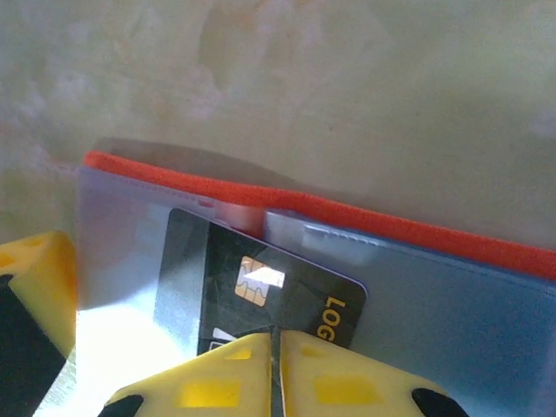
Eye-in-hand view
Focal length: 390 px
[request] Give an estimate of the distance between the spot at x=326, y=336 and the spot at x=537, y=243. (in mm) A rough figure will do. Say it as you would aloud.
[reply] Forty-eight millimetres
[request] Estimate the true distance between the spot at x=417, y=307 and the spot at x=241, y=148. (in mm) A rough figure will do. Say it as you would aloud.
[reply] Fifty-seven millimetres
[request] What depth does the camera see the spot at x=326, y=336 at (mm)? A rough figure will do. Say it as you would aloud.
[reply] Ninety-three millimetres
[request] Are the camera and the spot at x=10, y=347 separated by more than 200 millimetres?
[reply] No
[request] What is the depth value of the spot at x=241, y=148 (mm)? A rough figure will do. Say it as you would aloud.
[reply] One hundred three millimetres
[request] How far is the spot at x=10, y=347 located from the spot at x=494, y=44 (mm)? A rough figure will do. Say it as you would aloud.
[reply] One hundred thirty-seven millimetres
